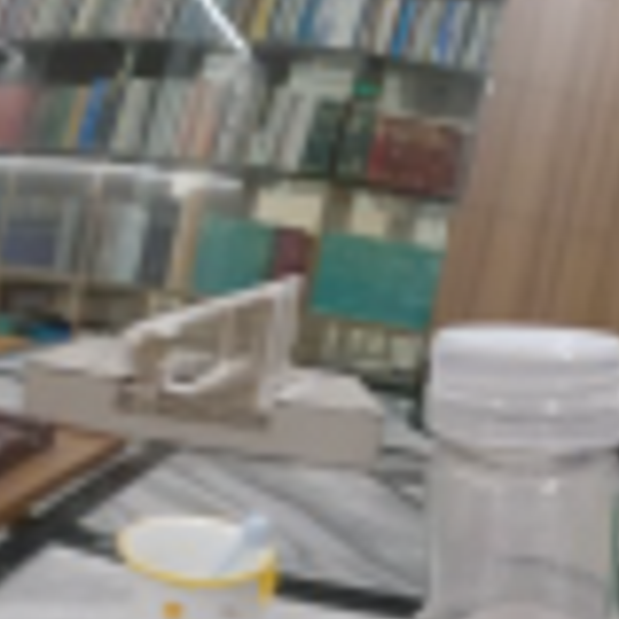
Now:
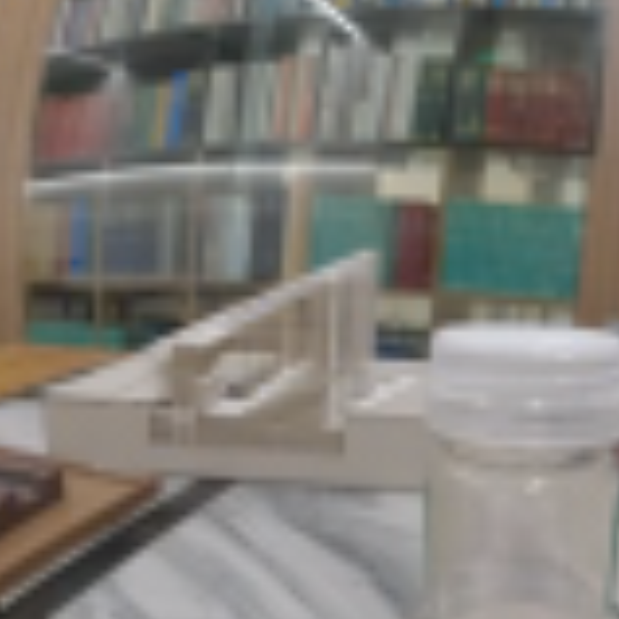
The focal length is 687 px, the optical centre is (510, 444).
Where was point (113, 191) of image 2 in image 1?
[21, 183]
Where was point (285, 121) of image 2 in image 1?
[189, 138]
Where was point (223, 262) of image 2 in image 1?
[113, 265]
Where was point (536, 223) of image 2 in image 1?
[401, 259]
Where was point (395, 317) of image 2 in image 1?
hidden
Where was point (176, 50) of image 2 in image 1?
[95, 58]
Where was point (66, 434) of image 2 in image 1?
[43, 397]
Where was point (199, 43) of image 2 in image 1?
[118, 53]
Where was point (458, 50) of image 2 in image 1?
[352, 94]
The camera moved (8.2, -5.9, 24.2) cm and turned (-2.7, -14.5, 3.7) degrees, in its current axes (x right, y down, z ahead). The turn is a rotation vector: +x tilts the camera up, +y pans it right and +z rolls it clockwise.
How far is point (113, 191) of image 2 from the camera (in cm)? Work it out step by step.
Match in image 1: (21, 183)
Lens distortion: too large to triangulate
Estimated depth ~ 216.3 cm
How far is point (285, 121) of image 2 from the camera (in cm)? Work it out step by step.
Match in image 1: (189, 138)
Lens distortion: too large to triangulate
Estimated depth ~ 205.0 cm
